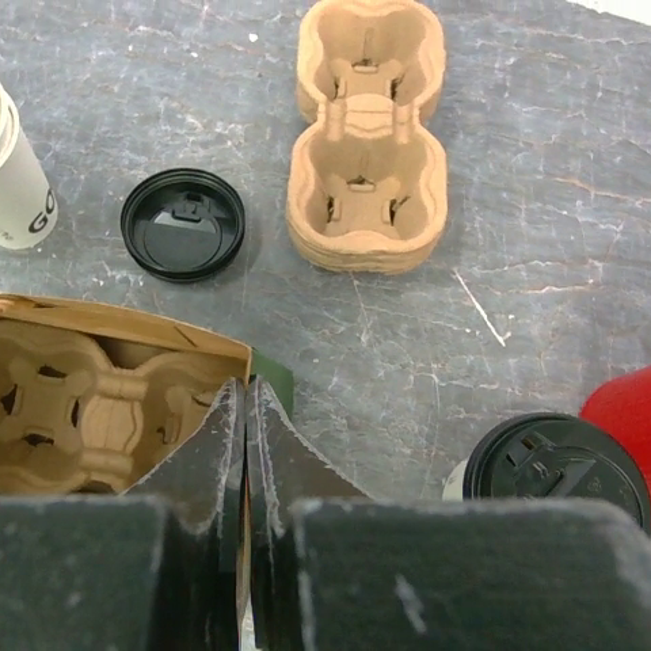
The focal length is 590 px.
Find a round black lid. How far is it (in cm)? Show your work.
Pixel: (182, 213)
Edge pixels: (121, 225), (243, 225)
Span in pixels = 243 - 121 = 122 px
Actual span: about 9.2 cm
Depth = focal length * actual span / span in pixels = 590 * 9.2 / 122 = 44.5 cm
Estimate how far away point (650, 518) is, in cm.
28.1
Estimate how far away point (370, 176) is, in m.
0.433
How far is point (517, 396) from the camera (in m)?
0.417
